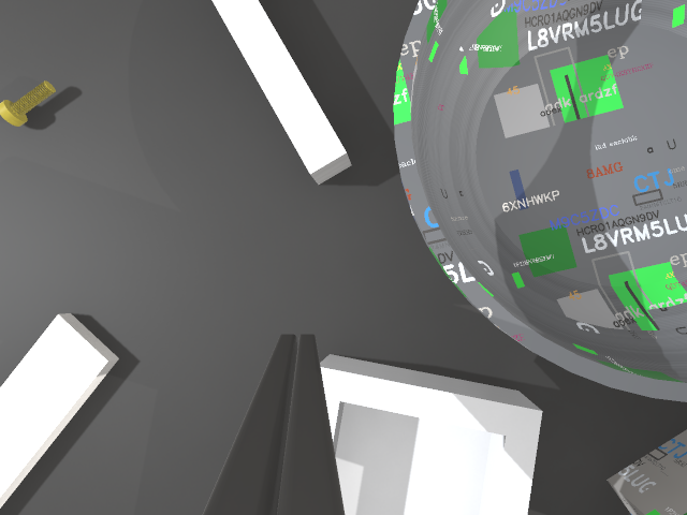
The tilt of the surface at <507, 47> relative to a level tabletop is 38 deg.
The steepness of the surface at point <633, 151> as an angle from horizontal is 0 deg.
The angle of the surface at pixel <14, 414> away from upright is 90 deg.
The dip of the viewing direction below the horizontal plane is 82 deg.
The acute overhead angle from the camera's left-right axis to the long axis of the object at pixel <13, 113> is 33 deg.
